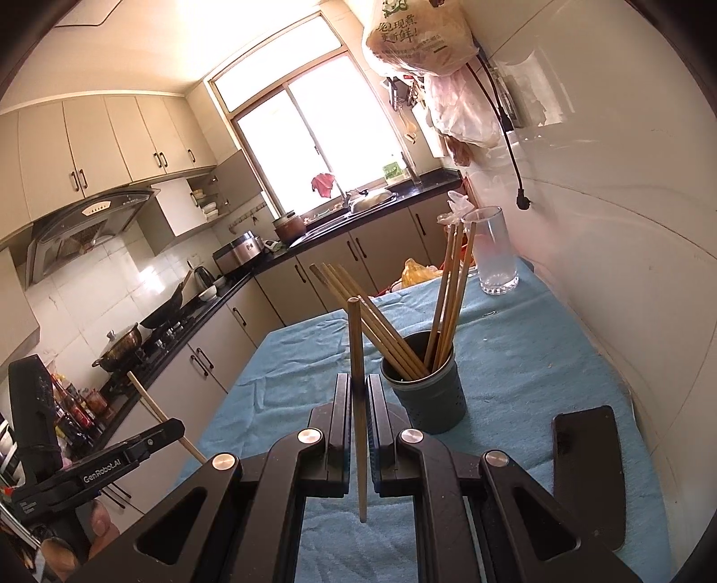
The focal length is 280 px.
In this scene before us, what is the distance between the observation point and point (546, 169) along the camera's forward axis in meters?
0.398

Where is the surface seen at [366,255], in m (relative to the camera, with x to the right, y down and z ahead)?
(0.079, -0.319, 1.580)

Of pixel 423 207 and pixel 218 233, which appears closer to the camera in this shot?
pixel 423 207

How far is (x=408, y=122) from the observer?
4.877 ft

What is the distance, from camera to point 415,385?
0.253 m

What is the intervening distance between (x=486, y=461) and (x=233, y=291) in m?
1.666

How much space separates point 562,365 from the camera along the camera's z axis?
0.273m

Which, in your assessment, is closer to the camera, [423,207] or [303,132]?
[423,207]

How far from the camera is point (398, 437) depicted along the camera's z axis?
0.077 metres

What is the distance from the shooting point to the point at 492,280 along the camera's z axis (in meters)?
0.469

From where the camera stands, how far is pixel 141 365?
1010mm

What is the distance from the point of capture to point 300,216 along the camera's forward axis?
2146mm

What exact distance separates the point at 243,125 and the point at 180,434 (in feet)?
8.101

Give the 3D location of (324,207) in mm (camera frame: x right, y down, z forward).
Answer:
(-228, -823, 2092)

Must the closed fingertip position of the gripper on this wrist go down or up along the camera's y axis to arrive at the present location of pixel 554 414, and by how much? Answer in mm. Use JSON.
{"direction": "down", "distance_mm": 79}

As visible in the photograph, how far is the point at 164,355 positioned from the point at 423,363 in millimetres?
1161

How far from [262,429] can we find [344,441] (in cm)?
42.2

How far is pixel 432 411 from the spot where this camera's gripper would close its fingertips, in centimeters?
18.3

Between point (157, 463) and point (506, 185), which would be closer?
point (506, 185)

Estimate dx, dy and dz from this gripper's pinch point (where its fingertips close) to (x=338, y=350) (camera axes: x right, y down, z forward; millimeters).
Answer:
(-31, 45, 422)

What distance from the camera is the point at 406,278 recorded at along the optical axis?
0.906 m

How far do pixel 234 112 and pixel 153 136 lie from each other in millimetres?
785

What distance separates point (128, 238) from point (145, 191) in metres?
0.479

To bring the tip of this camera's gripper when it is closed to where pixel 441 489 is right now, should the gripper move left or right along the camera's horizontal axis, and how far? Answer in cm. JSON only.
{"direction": "right", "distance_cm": 2.0}

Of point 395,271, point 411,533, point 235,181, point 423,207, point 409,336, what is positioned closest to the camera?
point 411,533

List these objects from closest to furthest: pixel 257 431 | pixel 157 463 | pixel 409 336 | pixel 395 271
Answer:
pixel 409 336 → pixel 257 431 → pixel 157 463 → pixel 395 271

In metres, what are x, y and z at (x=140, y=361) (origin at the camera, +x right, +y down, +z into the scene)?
(-1.030, 0.247, 1.028)
